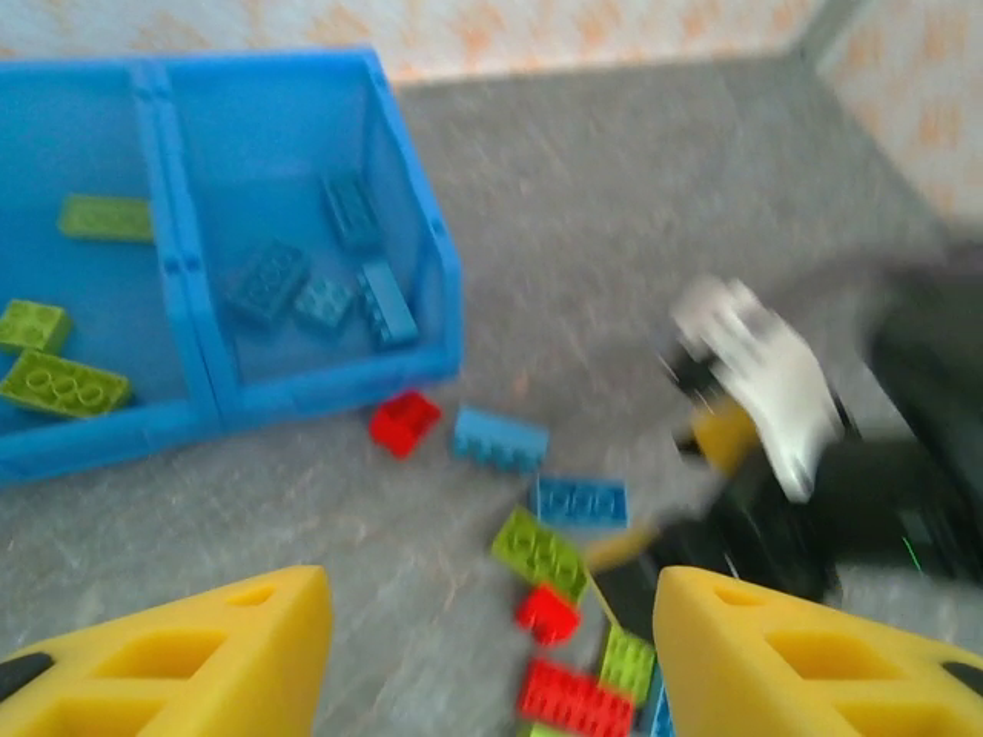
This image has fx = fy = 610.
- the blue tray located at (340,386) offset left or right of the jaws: left: 95 mm
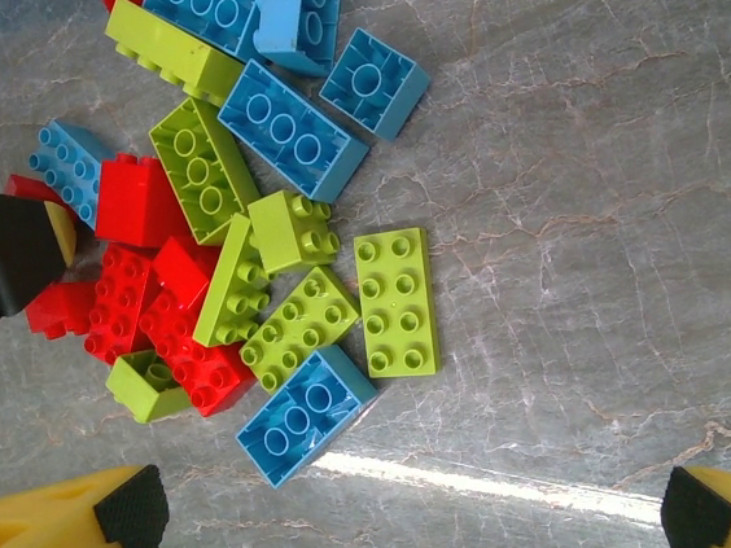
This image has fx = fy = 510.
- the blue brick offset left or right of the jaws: left: 48 mm
